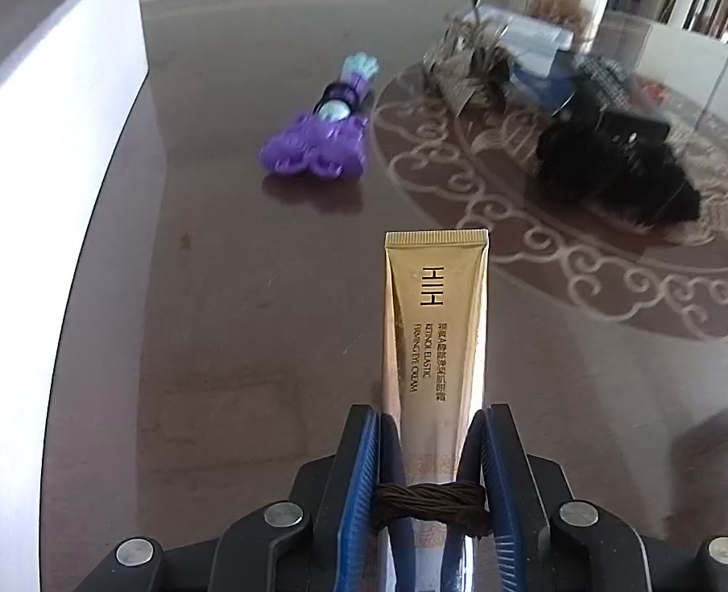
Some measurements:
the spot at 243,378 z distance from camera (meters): 0.18
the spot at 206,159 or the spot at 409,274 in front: spot at 409,274
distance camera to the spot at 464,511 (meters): 0.10
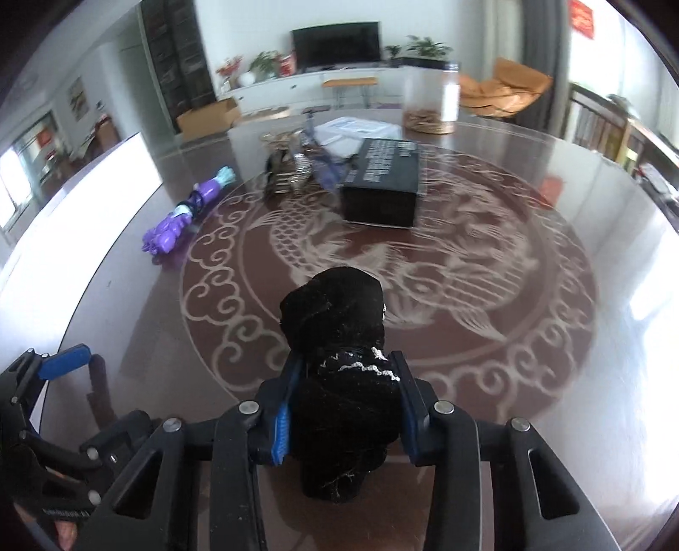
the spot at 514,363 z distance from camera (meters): 0.11
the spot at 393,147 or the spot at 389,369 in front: spot at 389,369
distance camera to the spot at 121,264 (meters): 0.21
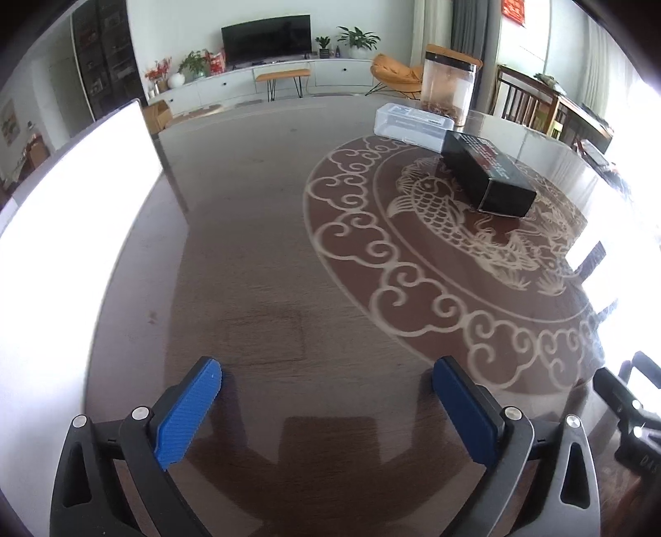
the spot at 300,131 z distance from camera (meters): 0.27
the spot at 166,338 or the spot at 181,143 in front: spot at 166,338
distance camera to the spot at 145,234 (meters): 0.17
